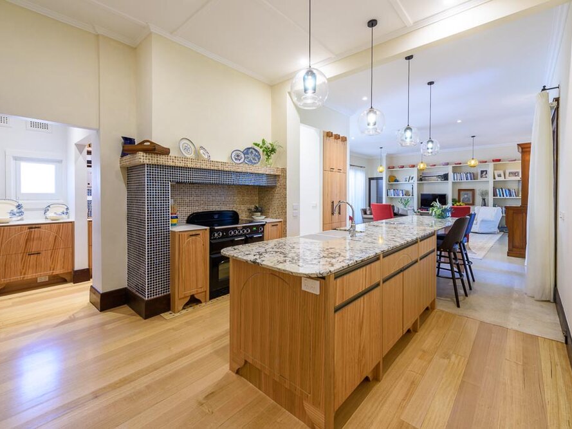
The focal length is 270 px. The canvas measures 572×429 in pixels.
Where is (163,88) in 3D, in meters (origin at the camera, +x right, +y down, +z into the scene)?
(-1.35, -1.39, 2.95)

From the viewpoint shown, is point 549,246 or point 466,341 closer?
point 466,341

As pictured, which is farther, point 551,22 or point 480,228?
point 480,228

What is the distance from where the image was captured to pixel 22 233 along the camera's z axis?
3.41 meters

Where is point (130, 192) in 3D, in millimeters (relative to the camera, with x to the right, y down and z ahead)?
(-1735, -243, 2990)

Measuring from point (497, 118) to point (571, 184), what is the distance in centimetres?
502

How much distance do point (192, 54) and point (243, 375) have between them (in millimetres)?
3428

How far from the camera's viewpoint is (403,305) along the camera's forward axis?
2073 mm

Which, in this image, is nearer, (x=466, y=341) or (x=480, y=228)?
(x=466, y=341)

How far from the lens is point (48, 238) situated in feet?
11.8

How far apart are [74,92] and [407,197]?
33.6ft

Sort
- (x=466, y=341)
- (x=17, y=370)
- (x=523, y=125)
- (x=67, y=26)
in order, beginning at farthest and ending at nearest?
(x=523, y=125) > (x=67, y=26) > (x=466, y=341) > (x=17, y=370)

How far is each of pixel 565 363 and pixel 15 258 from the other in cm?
563

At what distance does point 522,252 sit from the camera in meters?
5.13

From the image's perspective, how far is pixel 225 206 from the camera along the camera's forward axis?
376 centimetres

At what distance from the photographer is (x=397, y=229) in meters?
2.70

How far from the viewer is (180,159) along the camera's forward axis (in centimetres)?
291

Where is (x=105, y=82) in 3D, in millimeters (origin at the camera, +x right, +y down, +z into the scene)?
(-1957, -1431, 2904)

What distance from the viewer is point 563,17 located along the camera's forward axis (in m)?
2.55

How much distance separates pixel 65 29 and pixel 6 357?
301 centimetres

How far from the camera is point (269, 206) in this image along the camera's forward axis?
163 inches

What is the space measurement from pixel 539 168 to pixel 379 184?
26.6ft

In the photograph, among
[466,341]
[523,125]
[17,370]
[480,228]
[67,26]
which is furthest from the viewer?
[480,228]
